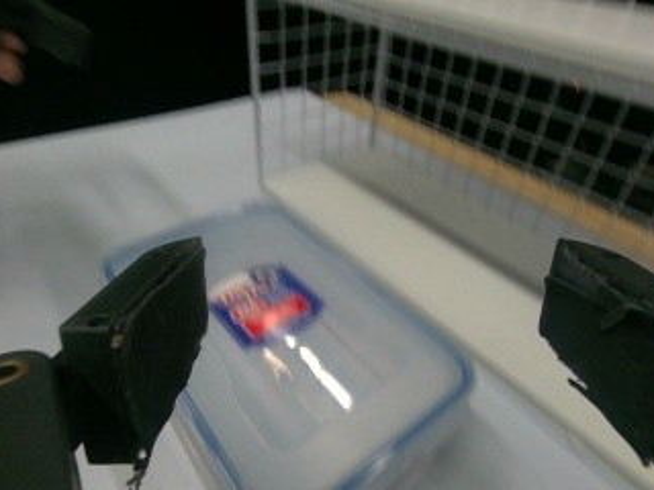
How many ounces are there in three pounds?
There are 48 ounces in three pounds.

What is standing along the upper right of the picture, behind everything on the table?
It is a white wire grid rack or shelf.

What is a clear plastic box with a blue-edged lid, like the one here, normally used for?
It is normally used for storing food and keeping it fresh.

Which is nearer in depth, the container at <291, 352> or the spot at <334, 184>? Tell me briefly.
The container at <291, 352>, by the look of it.

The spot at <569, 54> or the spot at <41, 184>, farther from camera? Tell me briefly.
The spot at <41, 184>.

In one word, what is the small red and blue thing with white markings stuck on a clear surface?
Label

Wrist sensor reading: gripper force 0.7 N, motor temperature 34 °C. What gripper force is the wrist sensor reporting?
0.7 N

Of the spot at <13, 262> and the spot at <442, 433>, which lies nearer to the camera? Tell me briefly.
The spot at <442, 433>.

